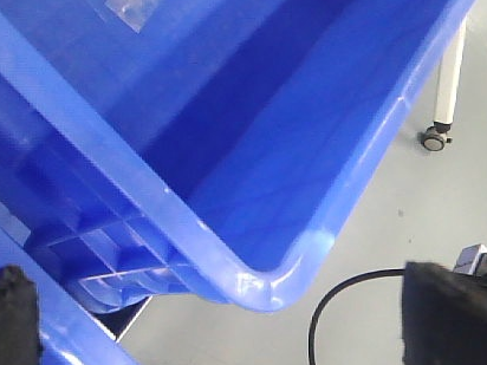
The blue crate near (177, 91) appears at a camera distance of 0.419m.
Horizontally, the blue crate near (177, 91) is offset from the gripper to the left.
